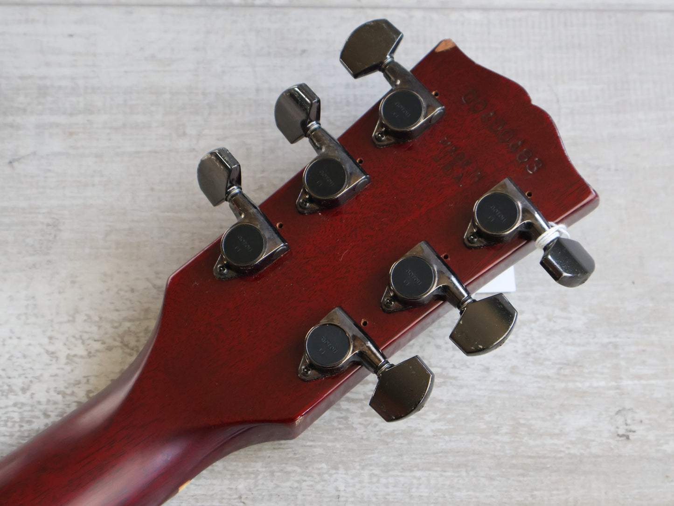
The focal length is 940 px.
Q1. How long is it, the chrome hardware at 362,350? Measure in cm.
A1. Approx. 4.9 cm.

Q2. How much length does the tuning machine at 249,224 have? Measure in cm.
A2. Approx. 4.8 cm.

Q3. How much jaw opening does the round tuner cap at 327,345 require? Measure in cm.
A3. Approx. 1.6 cm.

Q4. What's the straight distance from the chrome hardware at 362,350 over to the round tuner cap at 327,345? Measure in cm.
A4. Approx. 1.3 cm.

